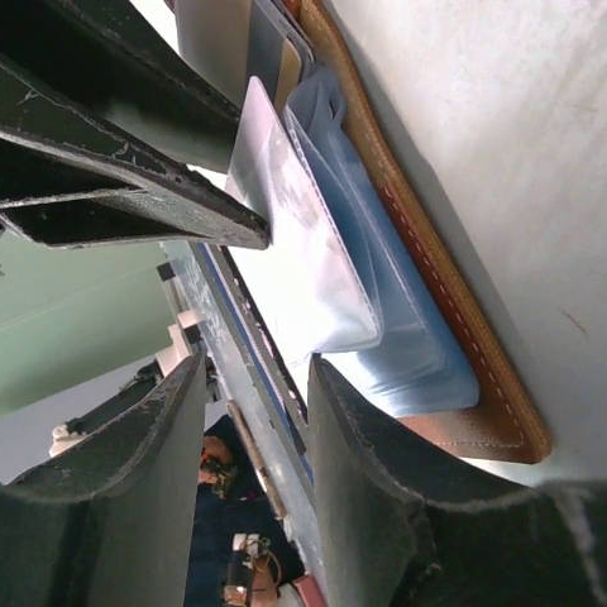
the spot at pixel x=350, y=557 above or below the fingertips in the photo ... below
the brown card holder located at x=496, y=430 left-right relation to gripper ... right
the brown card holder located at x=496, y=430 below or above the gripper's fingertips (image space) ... below
